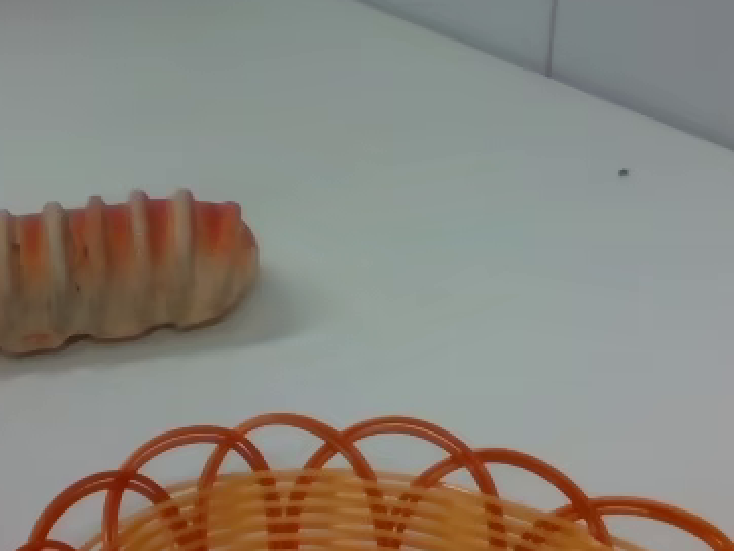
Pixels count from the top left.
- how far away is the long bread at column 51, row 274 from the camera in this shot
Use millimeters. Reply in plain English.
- From the lens, the long bread at column 51, row 274 is about 413 millimeters away.
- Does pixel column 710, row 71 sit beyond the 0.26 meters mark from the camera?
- Yes
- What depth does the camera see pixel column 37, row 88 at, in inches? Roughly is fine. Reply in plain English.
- In this image, the depth of pixel column 37, row 88 is roughly 26 inches.
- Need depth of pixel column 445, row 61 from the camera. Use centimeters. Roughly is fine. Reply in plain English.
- In this image, the depth of pixel column 445, row 61 is roughly 68 centimeters.
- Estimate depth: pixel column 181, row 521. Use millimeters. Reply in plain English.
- Pixel column 181, row 521 appears at a camera distance of 309 millimeters.
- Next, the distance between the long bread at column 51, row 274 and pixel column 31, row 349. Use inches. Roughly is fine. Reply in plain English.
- Measured in 3D, the distance from the long bread at column 51, row 274 to pixel column 31, row 349 is 1 inch.
